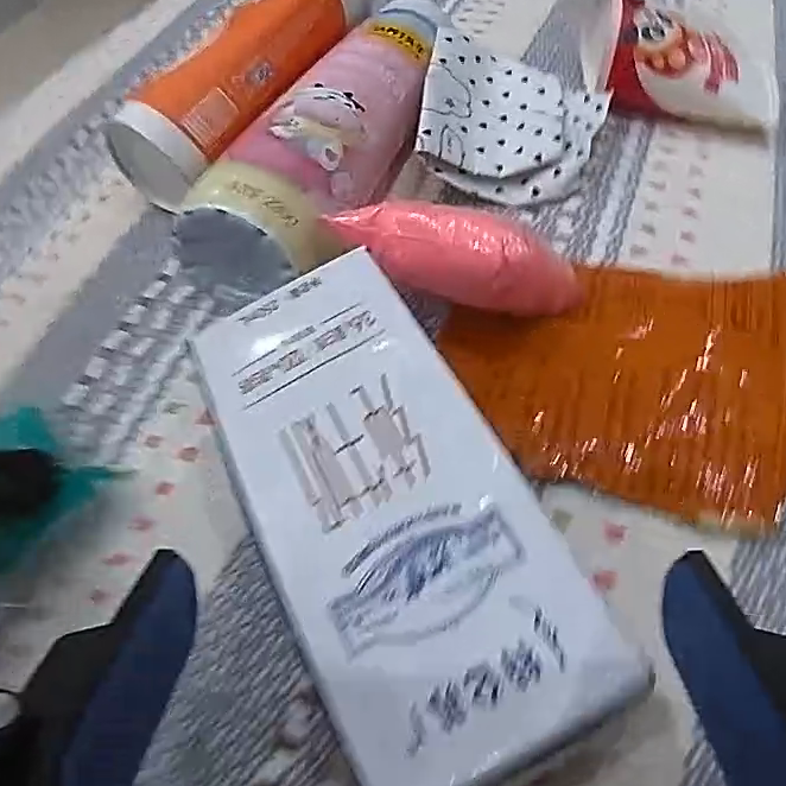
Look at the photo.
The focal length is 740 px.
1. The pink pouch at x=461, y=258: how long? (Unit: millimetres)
72 mm.
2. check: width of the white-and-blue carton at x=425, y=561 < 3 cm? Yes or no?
No.
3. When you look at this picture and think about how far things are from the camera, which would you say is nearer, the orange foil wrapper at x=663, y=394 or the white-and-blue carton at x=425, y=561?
The white-and-blue carton.
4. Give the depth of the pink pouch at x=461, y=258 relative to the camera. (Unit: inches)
7.4 in.
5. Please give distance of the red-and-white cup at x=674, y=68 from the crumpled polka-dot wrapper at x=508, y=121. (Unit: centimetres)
6.9 cm.
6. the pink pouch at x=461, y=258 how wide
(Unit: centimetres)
2.6 cm.
